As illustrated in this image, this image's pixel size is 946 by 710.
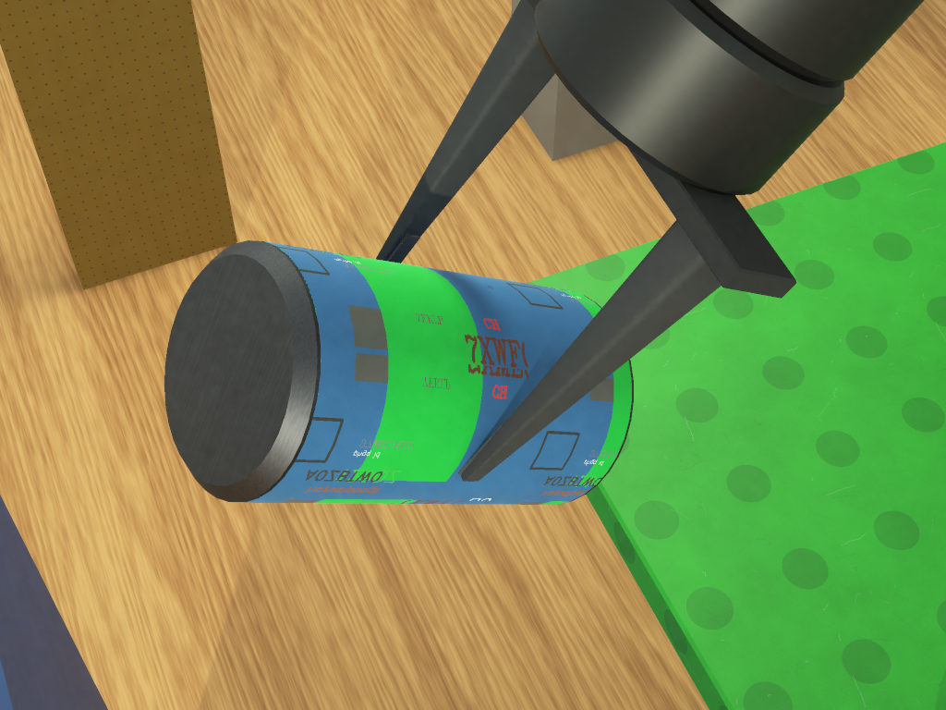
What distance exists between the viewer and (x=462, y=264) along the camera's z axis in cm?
179.6

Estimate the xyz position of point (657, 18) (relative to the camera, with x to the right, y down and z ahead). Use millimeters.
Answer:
(39, -70, 290)

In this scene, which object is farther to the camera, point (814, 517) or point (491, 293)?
point (814, 517)

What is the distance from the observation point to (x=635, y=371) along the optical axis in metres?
0.84

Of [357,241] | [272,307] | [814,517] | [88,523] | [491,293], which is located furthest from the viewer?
[357,241]

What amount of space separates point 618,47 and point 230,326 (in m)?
0.12

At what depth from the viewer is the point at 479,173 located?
1.90 meters

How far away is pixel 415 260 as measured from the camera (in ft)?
5.91

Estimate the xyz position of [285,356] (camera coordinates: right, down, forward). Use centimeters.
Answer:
(-4.4, 0.0, 32.8)

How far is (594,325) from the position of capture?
1.085 feet

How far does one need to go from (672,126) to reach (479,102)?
82 millimetres

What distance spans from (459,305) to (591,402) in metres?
0.05

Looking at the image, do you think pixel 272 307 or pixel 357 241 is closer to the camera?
pixel 272 307

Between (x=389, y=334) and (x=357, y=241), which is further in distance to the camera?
(x=357, y=241)

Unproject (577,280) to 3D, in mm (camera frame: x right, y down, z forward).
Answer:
(66, -47, 879)

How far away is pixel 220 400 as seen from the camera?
13.65 inches

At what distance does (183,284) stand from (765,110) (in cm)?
154.0

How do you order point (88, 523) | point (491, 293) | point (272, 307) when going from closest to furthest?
point (272, 307) → point (491, 293) → point (88, 523)

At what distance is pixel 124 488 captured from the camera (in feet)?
5.21

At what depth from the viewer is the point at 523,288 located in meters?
0.40

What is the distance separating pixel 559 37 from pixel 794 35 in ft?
0.17

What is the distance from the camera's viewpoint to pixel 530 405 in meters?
0.35
